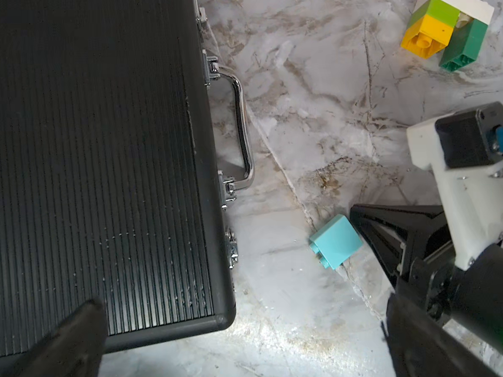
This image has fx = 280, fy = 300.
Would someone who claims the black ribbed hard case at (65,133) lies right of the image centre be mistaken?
yes
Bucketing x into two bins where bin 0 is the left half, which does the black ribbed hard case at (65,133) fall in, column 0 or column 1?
column 0
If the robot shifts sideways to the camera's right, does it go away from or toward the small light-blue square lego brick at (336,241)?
toward
